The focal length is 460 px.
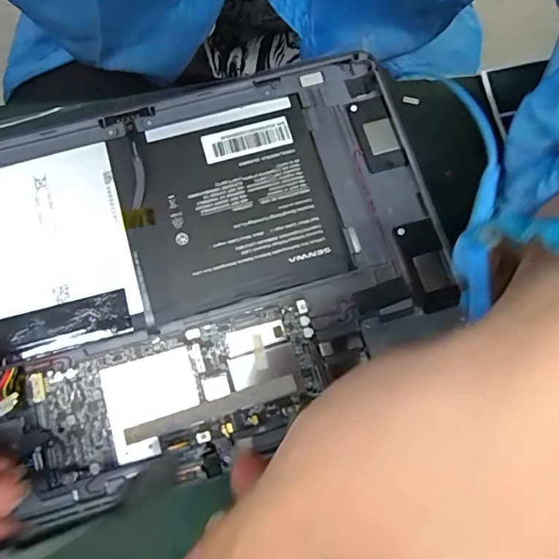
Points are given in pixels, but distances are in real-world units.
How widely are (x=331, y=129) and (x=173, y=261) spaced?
0.101 m

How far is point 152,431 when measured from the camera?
0.204 m

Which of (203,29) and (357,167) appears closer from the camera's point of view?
(357,167)

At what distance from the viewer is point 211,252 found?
0.691 ft

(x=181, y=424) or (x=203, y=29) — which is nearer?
(x=181, y=424)

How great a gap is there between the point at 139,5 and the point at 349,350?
22.5cm

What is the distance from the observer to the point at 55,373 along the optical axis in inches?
7.80

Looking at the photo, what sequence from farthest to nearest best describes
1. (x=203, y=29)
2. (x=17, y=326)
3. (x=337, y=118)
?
(x=203, y=29) → (x=337, y=118) → (x=17, y=326)

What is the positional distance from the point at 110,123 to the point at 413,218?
0.153m

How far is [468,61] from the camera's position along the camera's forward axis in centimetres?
42.0

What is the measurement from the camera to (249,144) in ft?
0.707

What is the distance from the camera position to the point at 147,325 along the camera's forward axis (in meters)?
0.205

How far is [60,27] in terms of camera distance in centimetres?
24.9

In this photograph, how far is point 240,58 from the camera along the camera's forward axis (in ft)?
1.145

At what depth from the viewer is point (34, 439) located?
0.196m

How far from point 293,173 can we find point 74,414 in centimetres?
14.4

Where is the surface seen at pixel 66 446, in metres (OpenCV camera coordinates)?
(-0.091, 0.068, 0.198)

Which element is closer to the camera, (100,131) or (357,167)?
(100,131)

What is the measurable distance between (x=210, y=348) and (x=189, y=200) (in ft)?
0.220

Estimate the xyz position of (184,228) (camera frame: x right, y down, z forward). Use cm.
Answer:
(-4.5, -2.4, 20.9)

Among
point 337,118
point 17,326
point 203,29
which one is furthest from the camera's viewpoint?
point 203,29

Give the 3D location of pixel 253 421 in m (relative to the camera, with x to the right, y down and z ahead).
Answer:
(-0.013, 0.058, 0.212)

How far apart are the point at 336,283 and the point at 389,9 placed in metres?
0.205
